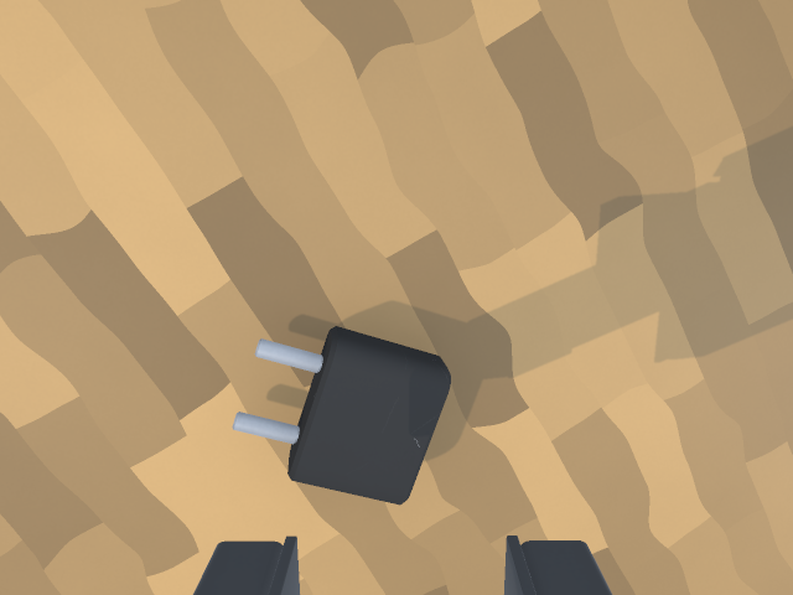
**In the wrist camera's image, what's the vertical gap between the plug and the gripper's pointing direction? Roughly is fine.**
1 centimeter up

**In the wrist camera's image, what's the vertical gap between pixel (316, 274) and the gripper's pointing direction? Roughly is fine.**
4 centimeters up

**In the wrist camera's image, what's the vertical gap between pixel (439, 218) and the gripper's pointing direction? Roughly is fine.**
5 centimeters up

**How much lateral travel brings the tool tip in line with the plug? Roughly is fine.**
1 centimeter to the left

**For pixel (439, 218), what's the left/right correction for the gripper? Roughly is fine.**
1 centimeter to the right

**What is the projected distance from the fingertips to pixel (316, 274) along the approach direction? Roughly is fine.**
6 centimeters

